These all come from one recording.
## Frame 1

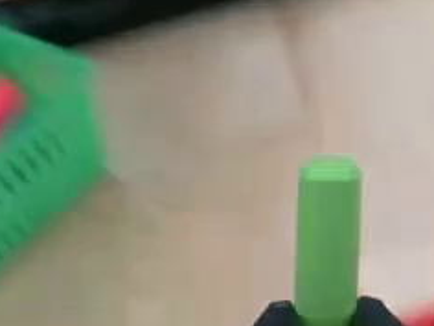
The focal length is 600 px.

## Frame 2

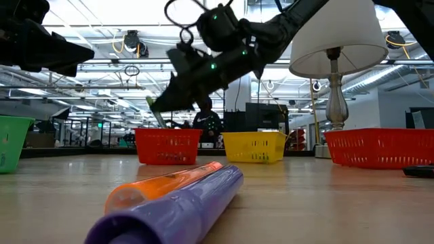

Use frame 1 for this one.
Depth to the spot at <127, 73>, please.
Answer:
About 36 cm.
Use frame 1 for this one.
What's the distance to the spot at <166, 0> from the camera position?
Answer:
About 39 cm.
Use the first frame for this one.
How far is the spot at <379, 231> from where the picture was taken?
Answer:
23 cm from the camera.
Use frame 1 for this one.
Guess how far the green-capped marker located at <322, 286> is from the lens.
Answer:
Roughly 9 cm.
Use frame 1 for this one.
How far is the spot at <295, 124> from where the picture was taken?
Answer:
About 29 cm from the camera.
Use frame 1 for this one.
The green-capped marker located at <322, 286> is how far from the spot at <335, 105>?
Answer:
Approximately 21 cm.
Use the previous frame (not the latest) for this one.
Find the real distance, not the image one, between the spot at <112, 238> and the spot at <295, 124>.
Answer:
Best guess: 10 cm.
